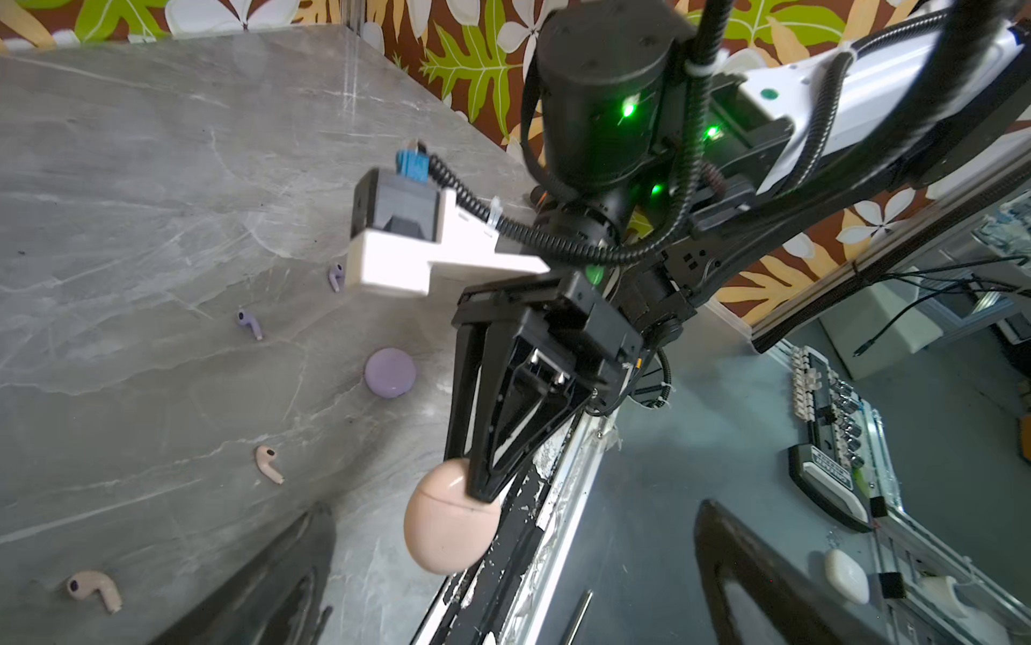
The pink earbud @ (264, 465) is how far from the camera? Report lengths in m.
Depth: 0.296 meters.
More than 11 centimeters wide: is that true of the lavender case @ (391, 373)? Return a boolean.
False
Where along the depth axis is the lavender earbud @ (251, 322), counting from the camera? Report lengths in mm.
The camera is 351 millimeters from the lavender earbud @ (251, 322).
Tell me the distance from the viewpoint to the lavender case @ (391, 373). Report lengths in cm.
36.4 centimeters.
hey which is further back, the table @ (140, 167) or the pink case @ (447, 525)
Looks like the table.
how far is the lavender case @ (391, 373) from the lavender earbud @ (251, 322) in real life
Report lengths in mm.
140 millimeters
